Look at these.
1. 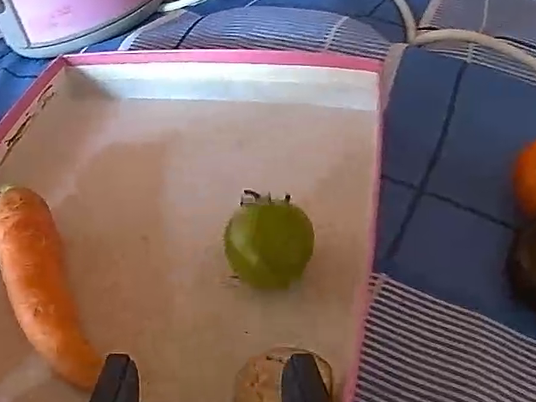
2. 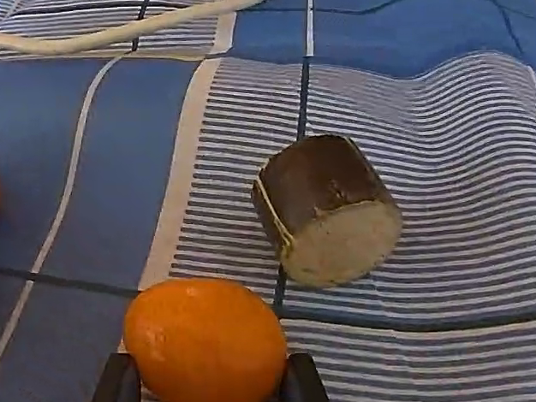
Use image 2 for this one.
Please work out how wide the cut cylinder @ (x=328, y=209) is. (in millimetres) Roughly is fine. roughly 32 millimeters
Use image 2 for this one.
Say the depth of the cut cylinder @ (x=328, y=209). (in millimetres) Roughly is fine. Estimated at 122 millimeters.
